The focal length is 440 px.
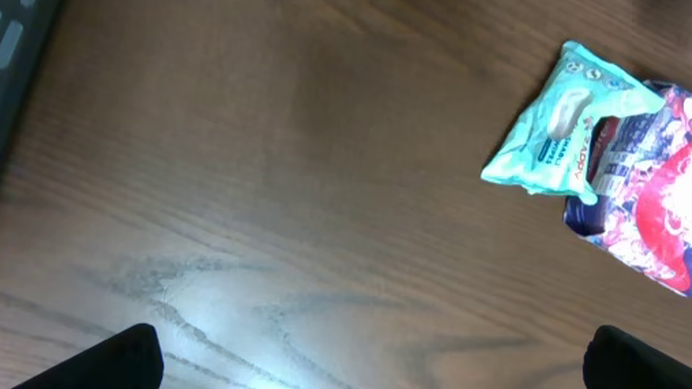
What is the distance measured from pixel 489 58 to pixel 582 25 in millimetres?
87

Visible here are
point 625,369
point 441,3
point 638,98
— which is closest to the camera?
point 625,369

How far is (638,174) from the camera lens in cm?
29.4

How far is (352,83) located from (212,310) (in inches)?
7.47

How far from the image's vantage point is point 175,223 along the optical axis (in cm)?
31.1

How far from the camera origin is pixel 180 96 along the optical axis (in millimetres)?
310

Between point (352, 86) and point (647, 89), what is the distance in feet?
0.688

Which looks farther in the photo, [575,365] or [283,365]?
[575,365]

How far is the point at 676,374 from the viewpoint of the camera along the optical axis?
2.63 inches

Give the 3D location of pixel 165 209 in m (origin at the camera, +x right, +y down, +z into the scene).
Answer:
(-0.123, 0.010, 0.310)

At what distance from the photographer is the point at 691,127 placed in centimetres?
29.5

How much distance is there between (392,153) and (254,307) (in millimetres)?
149

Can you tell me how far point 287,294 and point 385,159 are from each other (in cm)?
12.1

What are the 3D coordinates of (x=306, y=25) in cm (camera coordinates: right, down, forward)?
(-2.8, -12.1, 31.9)

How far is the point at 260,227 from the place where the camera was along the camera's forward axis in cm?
31.8

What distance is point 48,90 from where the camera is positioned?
11.80 inches

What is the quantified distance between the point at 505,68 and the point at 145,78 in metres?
0.263

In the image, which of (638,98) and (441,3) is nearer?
(638,98)

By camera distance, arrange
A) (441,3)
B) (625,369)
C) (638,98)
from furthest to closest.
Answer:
(441,3) > (638,98) > (625,369)

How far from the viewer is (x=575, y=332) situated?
35.2cm

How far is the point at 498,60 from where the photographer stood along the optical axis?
1.107 ft

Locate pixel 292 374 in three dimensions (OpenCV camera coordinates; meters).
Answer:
(-0.038, 0.131, 0.324)
